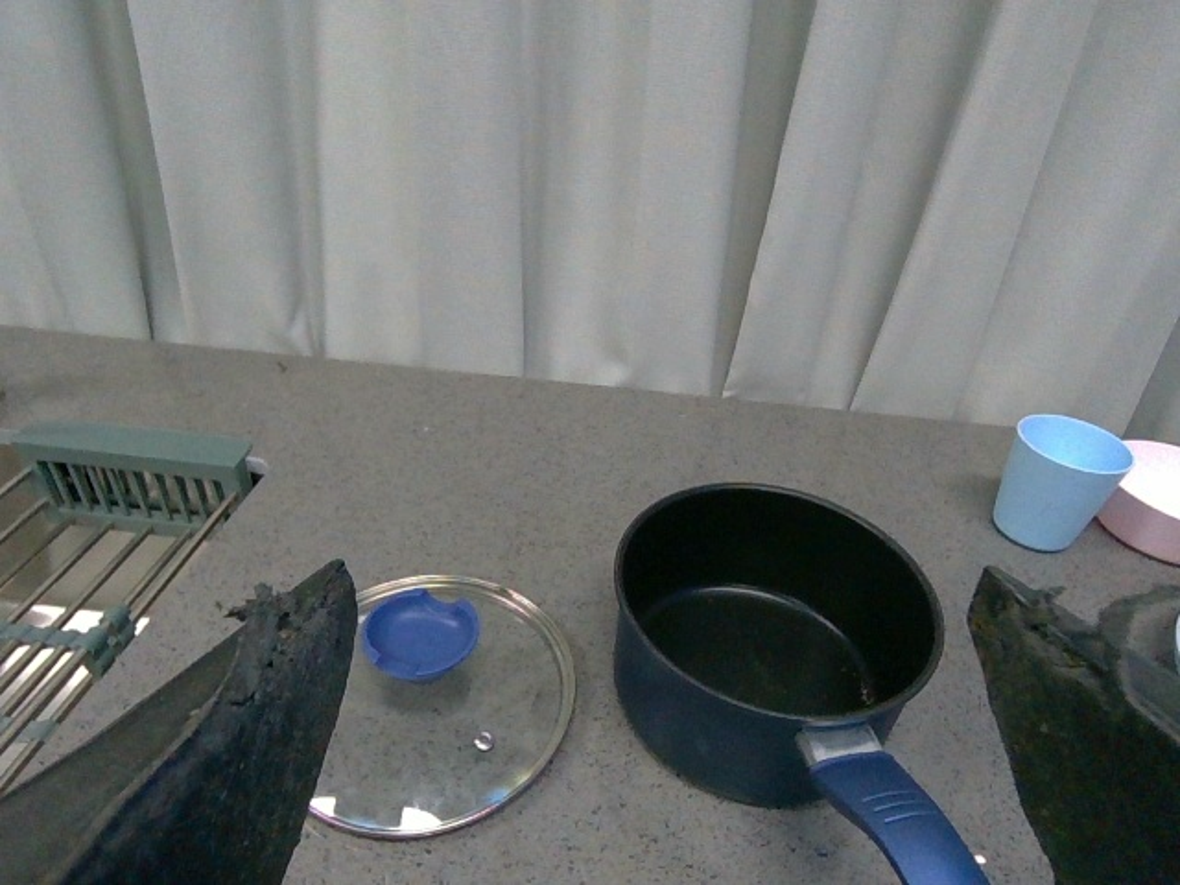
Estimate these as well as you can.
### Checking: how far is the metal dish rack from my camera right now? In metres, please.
From where the picture was taken, the metal dish rack is about 0.635m away.

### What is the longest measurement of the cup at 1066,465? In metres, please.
Lengthwise, the cup at 1066,465 comes in at around 0.105m.

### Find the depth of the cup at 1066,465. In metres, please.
The depth of the cup at 1066,465 is 0.508m.

